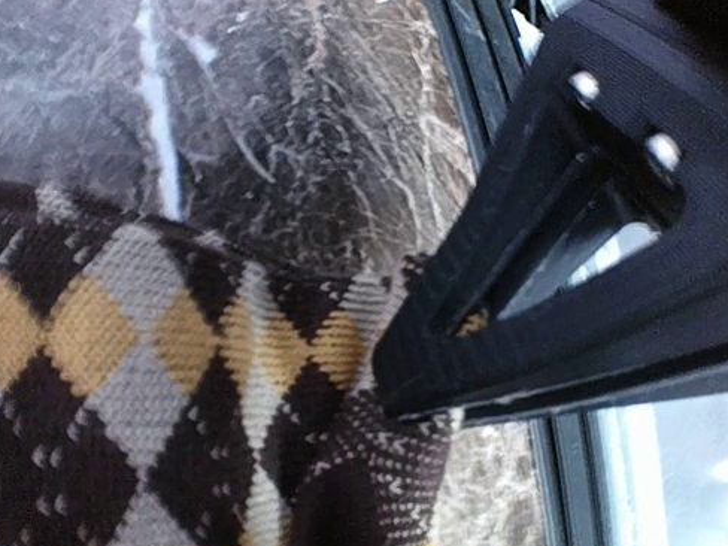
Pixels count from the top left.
Out of point 619,17 and point 172,24, closest to the camera is point 619,17.
The camera sees point 618,424 at a depth of 8.1 inches.
Straight-line distance, point 148,315 to point 618,424: 8.1 inches.
The picture puts point 570,41 at a depth of 3.0 inches.
In the real scene, point 172,24 and point 619,17 are separated by 3.8 inches, point to point.
Between point 570,41 and point 346,2, the distance is 4.0 inches.
